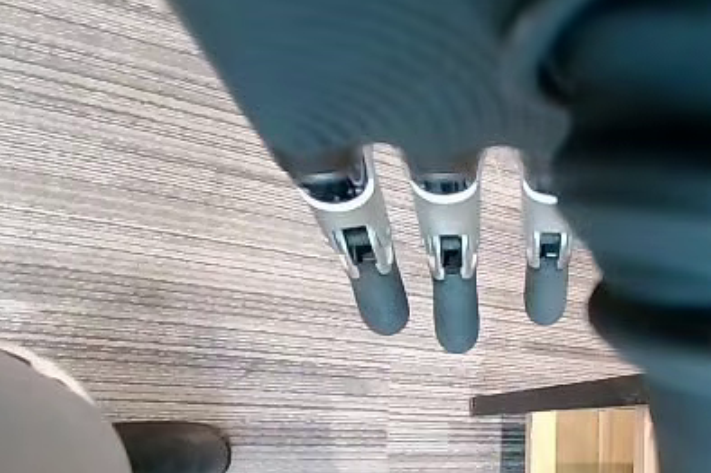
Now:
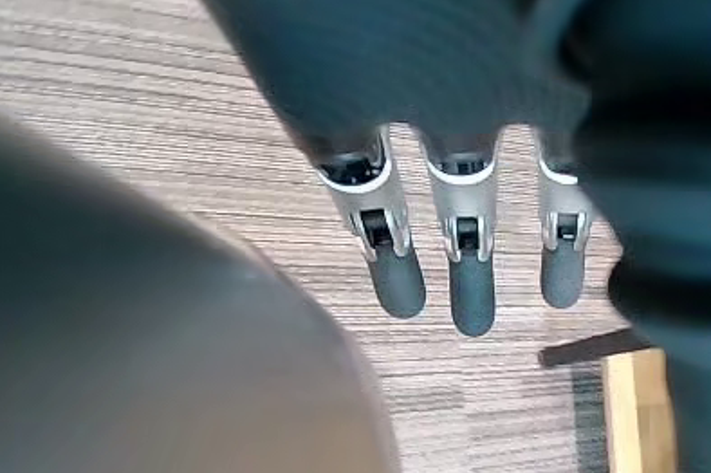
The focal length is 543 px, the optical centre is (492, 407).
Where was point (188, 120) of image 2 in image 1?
[138, 139]
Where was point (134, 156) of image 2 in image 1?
[77, 167]
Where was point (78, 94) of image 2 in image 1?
[30, 103]
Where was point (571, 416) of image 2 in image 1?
[496, 465]
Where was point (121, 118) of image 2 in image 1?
[70, 129]
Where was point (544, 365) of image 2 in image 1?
[473, 413]
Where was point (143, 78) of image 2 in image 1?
[99, 95]
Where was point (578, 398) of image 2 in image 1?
[506, 448]
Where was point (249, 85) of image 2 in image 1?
[207, 114]
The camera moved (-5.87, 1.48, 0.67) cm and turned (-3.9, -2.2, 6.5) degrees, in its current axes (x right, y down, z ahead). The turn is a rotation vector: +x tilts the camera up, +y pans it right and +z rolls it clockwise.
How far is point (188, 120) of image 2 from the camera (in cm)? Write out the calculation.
In image 1: (138, 139)
Lens distortion: small
Without the rotation = (138, 139) rotated by (3.9, 2.2, -6.5) degrees = (126, 141)
Parallax in x = 126 - 188 = -62 px
Pixels from centre = 126 - 492 = -366 px
Depth = (focal length * move right - pixels from centre * move ahead) / parallax = (543 * (-5.87) - (-366) * 0.67) / (-62) = (-3187.41 - (-245.22)) / (-62) = -2942.19 / (-62) = 47.5 cm
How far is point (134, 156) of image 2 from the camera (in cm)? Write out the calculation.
In image 1: (77, 167)
Lens distortion: small
Without the rotation = (77, 167) rotated by (3.9, 2.2, -6.5) degrees = (71, 177)
Parallax in x = 71 - 134 = -63 px
Pixels from centre = 71 - 492 = -421 px
Depth = (focal length * move right - pixels from centre * move ahead) / parallax = (543 * (-5.87) - (-421) * 0.67) / (-63) = (-3187.41 - (-282.07)) / (-63) = -2905.34 / (-63) = 46.1 cm
